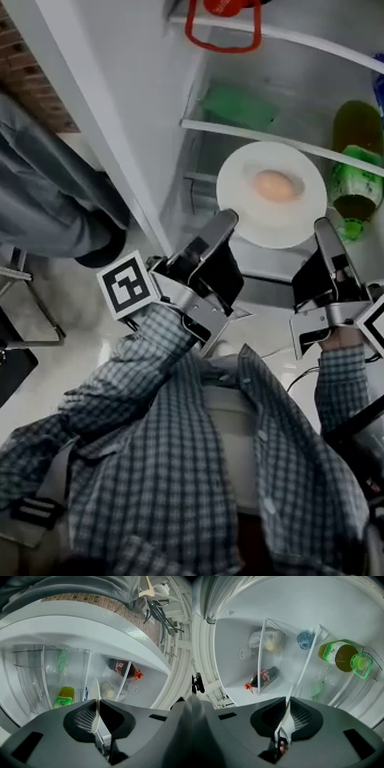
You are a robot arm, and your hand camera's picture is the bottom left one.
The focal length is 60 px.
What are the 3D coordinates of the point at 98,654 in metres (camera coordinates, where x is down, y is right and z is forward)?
(-0.150, 0.017, 0.472)

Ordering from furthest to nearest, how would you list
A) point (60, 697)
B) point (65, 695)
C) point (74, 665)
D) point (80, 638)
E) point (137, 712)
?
1. point (74, 665)
2. point (65, 695)
3. point (60, 697)
4. point (80, 638)
5. point (137, 712)

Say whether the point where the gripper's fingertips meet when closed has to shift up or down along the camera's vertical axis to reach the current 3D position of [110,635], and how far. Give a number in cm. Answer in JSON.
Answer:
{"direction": "up", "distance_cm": 9.1}

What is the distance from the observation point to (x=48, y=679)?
406mm

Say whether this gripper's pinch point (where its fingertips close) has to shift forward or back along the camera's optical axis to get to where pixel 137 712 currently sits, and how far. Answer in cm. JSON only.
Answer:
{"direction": "back", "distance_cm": 6.3}

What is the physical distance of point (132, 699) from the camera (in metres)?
0.395

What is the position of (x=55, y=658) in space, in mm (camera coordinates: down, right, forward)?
(-100, -310, 374)

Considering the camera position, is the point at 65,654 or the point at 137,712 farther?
the point at 65,654

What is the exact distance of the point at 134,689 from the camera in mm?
390

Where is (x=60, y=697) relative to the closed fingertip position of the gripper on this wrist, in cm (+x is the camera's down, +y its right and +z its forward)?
(10.9, -23.7, 19.5)

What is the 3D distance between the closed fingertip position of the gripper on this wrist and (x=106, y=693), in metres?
0.371

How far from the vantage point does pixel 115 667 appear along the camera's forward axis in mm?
363

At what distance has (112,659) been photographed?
449mm

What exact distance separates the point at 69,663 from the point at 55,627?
43.9cm

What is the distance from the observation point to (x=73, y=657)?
43.4 cm

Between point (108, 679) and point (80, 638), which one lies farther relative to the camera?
point (108, 679)

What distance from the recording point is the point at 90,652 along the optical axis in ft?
0.619

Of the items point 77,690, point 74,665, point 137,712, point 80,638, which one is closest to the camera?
point 137,712

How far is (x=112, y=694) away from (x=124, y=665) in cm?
26.6

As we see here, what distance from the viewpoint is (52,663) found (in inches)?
15.00

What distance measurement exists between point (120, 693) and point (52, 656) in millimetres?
640

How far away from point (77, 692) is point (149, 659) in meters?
0.562

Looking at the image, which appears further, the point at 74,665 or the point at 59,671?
the point at 74,665

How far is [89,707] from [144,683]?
436 mm

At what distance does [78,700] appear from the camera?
436 mm

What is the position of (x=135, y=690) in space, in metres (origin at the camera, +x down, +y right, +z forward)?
(0.155, 0.315, 0.388)

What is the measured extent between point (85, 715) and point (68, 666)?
0.444 metres
